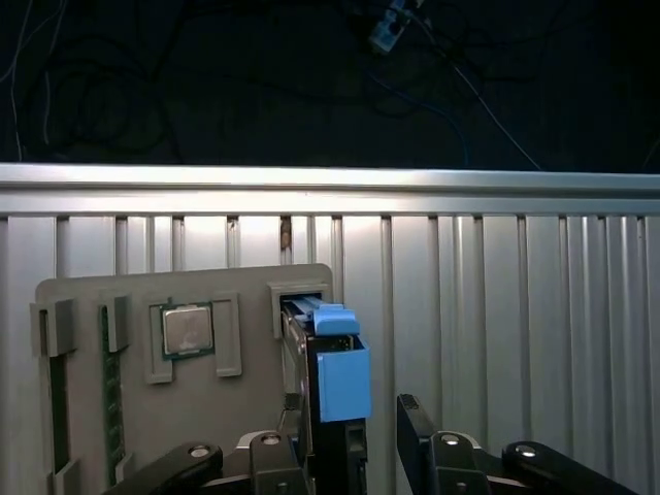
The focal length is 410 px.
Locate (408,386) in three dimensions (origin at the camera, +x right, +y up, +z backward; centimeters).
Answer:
(6.4, -10.8, -32.8)

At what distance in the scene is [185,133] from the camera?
1117mm

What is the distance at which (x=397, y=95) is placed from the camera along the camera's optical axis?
121.7cm

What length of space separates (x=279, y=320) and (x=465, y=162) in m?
1.12

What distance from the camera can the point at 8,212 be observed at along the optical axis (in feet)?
0.94

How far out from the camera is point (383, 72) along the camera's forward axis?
121.0 centimetres

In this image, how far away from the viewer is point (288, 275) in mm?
309

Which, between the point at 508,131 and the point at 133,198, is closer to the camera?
the point at 133,198

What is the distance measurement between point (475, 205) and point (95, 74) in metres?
1.15

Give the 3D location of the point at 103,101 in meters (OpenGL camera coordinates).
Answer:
(-0.611, 0.408, -1.089)

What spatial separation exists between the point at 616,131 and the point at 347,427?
5.131ft

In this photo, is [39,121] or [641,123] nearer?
[39,121]

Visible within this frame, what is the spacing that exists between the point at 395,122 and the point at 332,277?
1003 mm

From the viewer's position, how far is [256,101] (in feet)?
3.77

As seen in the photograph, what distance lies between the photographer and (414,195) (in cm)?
33.5

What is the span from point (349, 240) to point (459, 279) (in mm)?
100

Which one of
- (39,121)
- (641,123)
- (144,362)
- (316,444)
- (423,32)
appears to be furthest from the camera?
(641,123)

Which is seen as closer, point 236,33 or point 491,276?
point 491,276

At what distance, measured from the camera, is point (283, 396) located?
30.2cm

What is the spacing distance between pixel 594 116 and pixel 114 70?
146.4 cm

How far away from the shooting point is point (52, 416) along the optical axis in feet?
0.88

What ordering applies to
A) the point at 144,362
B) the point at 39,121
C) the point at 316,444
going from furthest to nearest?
the point at 39,121 → the point at 144,362 → the point at 316,444

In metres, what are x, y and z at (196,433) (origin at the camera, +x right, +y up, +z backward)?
(-0.096, -0.131, -0.292)
